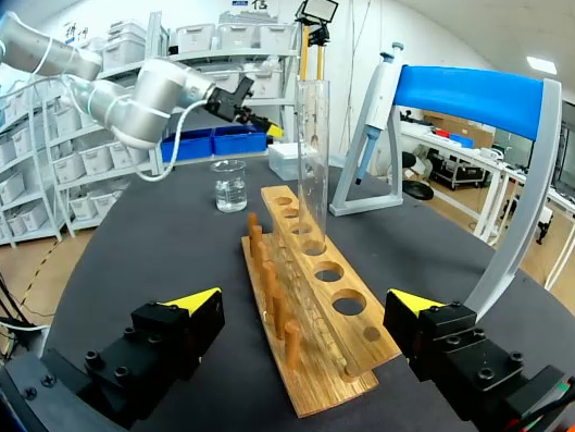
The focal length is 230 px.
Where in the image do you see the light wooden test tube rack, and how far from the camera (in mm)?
[317,371], 150 mm

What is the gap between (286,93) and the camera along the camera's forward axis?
1.976m

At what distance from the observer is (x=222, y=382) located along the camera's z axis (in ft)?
0.497

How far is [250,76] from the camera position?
4.802 ft

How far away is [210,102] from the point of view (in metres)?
0.449

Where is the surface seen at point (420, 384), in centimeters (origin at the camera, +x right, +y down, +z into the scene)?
(11.1, 14.9, 13.3)

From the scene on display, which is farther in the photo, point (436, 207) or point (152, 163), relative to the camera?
point (436, 207)

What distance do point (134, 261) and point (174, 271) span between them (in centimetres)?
8.1

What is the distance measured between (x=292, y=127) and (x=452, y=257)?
85.86 inches

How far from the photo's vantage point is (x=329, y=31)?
1.882 m

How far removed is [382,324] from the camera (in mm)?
112

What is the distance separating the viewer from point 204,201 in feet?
1.492

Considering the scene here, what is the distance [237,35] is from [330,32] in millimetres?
1204

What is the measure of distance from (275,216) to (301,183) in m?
0.081

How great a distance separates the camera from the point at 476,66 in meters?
2.553

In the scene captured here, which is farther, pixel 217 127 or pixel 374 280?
pixel 217 127

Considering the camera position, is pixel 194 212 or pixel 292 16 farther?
pixel 292 16

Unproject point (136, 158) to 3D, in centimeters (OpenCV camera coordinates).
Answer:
(-126.1, -46.3, 155.7)
